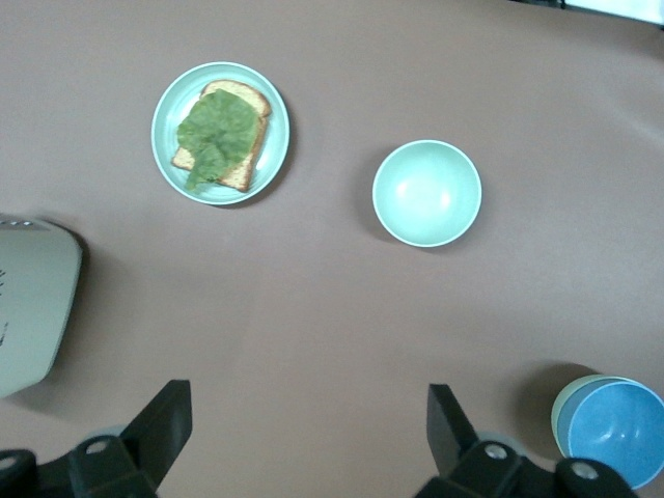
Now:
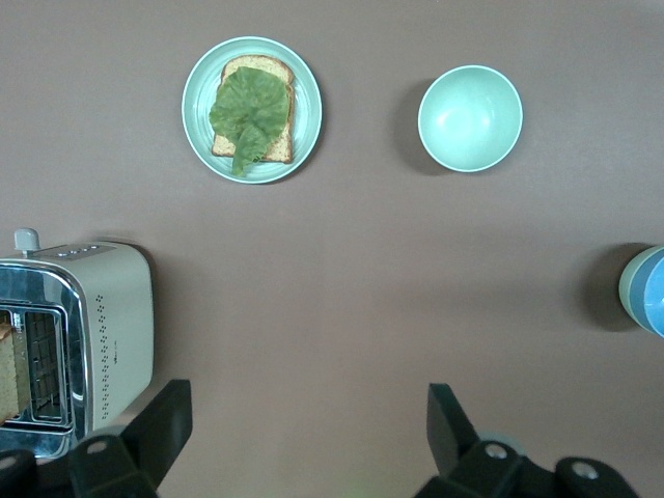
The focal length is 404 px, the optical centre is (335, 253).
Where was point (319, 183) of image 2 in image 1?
[269, 219]
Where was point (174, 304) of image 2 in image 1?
[96, 302]
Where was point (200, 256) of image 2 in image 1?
[135, 261]
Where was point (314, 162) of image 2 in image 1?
[270, 198]
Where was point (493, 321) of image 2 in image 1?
[413, 409]
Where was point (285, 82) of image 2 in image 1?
[259, 114]
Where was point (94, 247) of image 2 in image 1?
[27, 223]
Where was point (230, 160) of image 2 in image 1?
[188, 174]
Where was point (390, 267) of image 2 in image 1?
[319, 322]
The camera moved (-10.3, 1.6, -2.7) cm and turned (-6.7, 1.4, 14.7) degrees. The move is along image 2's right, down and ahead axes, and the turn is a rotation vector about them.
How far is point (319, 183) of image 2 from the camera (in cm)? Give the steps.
Same point in image 1: (269, 219)
Lens distortion: small
Corrected for the turn = (269, 219) rotated by (6.7, -1.4, -14.7) degrees = (245, 191)
Parallax in x = 245 - 319 = -74 px
Pixels from centre = 245 - 335 = -90 px
Depth = (focal length * move right - pixels from centre * move ahead) / parallax = (404 * (-10.3) - (-90) * (-2.7)) / (-74) = (-4161.2 - 243) / (-74) = -4404.2 / (-74) = 59.5 cm
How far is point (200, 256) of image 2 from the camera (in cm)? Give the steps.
Same point in image 1: (135, 261)
Lens distortion: small
Corrected for the turn = (135, 261) rotated by (6.7, -1.4, -14.7) degrees = (126, 266)
Parallax in x = 126 - 200 = -74 px
Pixels from centre = 126 - 335 = -209 px
Depth = (focal length * move right - pixels from centre * move ahead) / parallax = (404 * (-10.3) - (-209) * (-2.7)) / (-74) = (-4161.2 - 564.3) / (-74) = -4725.5 / (-74) = 63.9 cm
